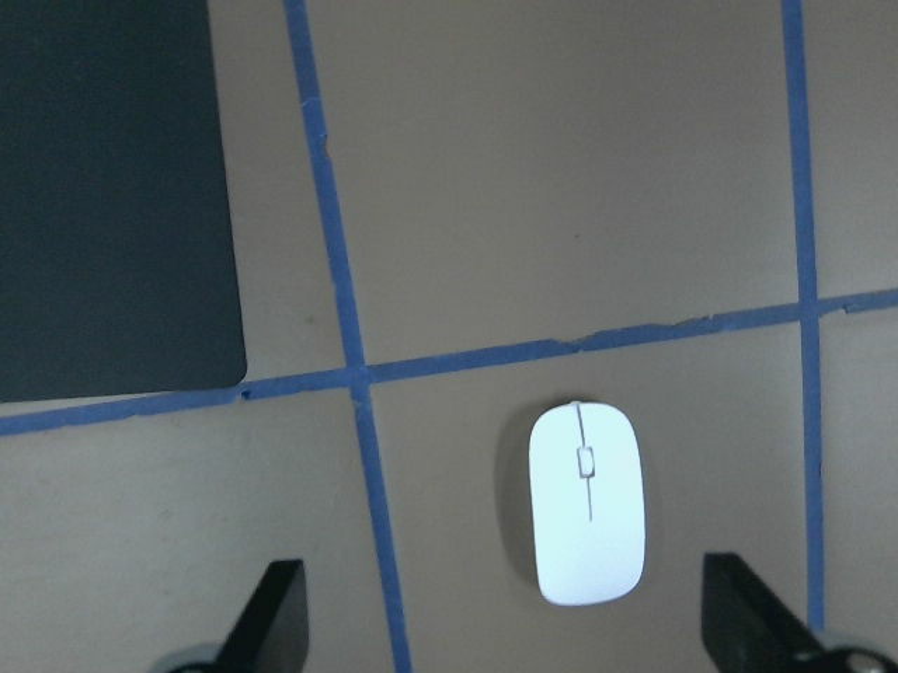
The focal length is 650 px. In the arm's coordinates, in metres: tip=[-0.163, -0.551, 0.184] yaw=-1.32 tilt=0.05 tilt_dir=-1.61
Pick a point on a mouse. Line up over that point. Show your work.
Mouse: at (587, 501)
Where the gripper would land: (459, 403)
Gap right in the picture ≈ 0.062 m
Gap up in the picture ≈ -0.047 m
Picture right, in the arm's axes = (cos(yaw), sin(yaw)) = (cos(-1.32), sin(-1.32)) = (0.248, -0.969)
Picture up, in the arm's axes = (-sin(yaw), cos(yaw)) = (0.969, 0.248)
Move = gap right × picture right + gap up × picture up = 0.062 × (0.248, -0.969) + (-0.047) × (0.969, 0.248) = (-0.030, -0.072) m
Target = tip + move = (-0.163, -0.551) + (-0.030, -0.072) = (-0.193, -0.623) m
Distance to move = √((-0.030)² + (-0.072)²) = 0.078 m
Lined up before moving (within 0.02 m)? 0.078 ≥ 0.02, so no
